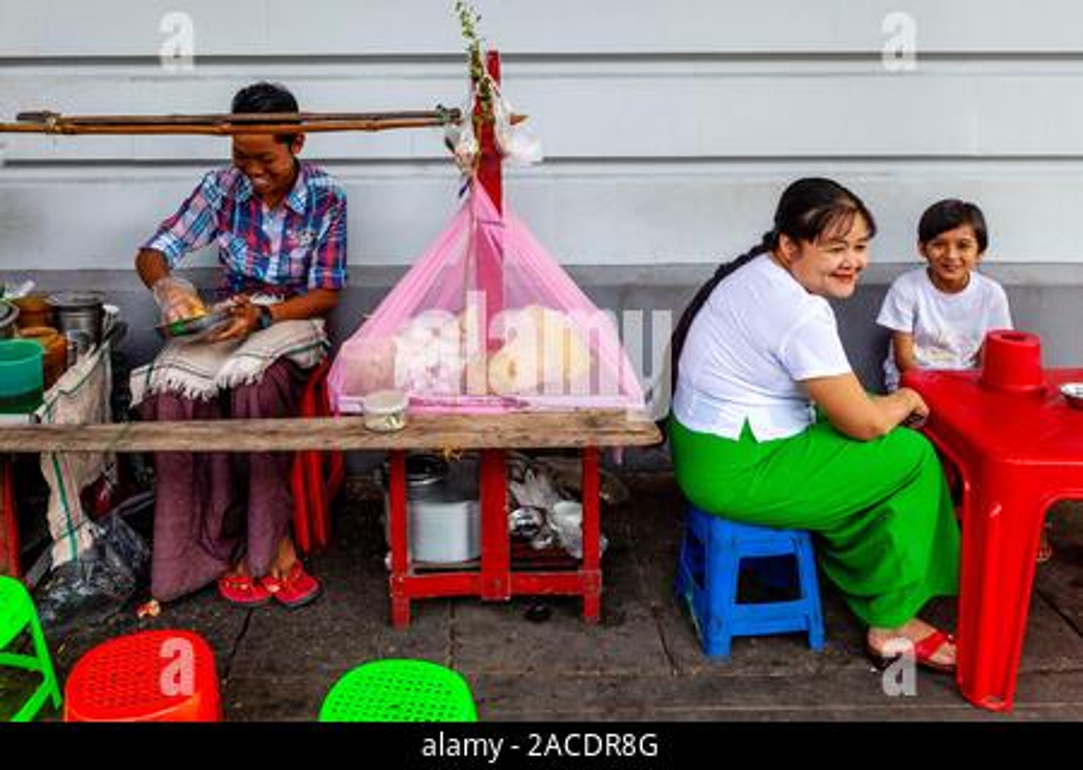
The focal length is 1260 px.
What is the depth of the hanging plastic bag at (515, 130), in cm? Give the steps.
Endpoints: (492, 84), (535, 163)
True span ≈ 25.7 cm
Span in pixels = √((535 − 492)² + (163 − 84)²) = 90 px
Distance = focal length × true span ÷ span in pixels = 1260 × 25.7 ÷ 90 = 359.8 cm
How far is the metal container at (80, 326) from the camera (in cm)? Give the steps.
Endpoints: (77, 292), (78, 353)
True span ≈ 20.8 cm
Span in pixels = √((78 − 77)² + (353 − 292)²) = 61 px
Distance = focal length × true span ÷ span in pixels = 1260 × 20.8 ÷ 61 = 429.6 cm
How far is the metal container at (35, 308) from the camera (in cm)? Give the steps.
Endpoints: (18, 310), (51, 310)
True span ≈ 11.4 cm
Span in pixels = 51 − 18 = 33 px
Distance = focal length × true span ÷ span in pixels = 1260 × 11.4 ÷ 33 = 435.3 cm
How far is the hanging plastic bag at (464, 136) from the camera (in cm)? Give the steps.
Endpoints: (472, 96), (465, 175)
True span ≈ 22.5 cm
Span in pixels = √((472 − 465)² + (175 − 96)²) = 79 px
Distance = focal length × true span ÷ span in pixels = 1260 × 22.5 ÷ 79 = 358.9 cm
